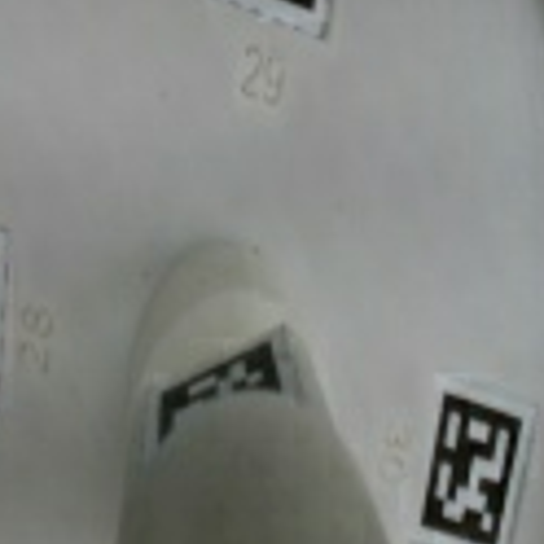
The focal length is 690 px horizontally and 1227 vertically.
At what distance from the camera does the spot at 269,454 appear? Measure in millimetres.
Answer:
83 mm
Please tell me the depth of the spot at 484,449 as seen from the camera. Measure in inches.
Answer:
6.6 in
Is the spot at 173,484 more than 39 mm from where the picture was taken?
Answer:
yes
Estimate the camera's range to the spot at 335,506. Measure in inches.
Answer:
3.1 in
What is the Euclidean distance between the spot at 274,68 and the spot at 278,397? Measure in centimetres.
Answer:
6.2 cm
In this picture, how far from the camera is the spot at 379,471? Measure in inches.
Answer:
6.5 in
